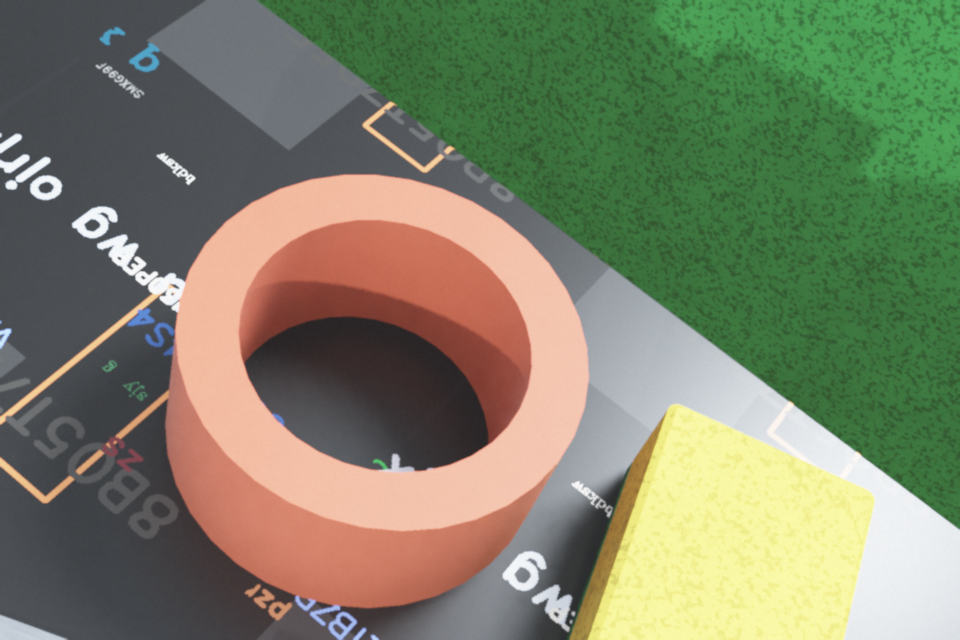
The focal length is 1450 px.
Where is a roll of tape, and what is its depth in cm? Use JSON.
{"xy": [410, 285], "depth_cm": 41.4}
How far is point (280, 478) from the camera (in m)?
0.342
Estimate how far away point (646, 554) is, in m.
0.363
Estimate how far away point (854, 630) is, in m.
0.411
